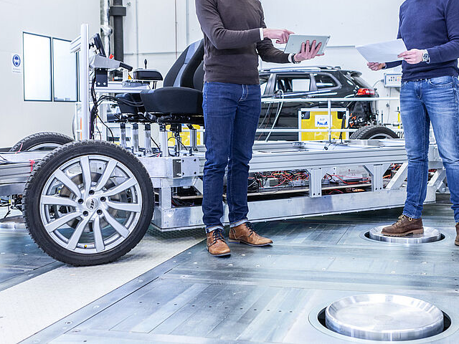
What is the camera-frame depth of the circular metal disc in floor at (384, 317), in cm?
201.8
